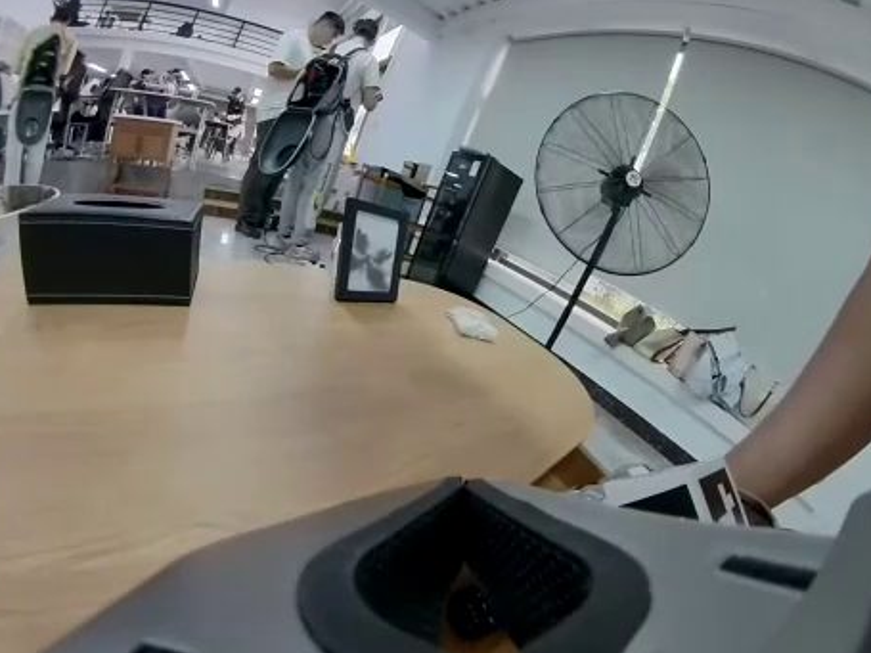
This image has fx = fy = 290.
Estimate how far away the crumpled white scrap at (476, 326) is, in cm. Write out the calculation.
Physical size ≈ 8.7 cm
Opposite edges: (449, 317), (496, 333)
Size in pixels = √((496 − 449)² + (333 − 317)²) = 50 px
Depth = focal length × physical size ÷ size in pixels = 290 × 8.7 ÷ 50 = 50.5 cm
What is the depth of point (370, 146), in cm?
364.8
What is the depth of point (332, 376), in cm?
26.9
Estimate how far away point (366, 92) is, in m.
1.427
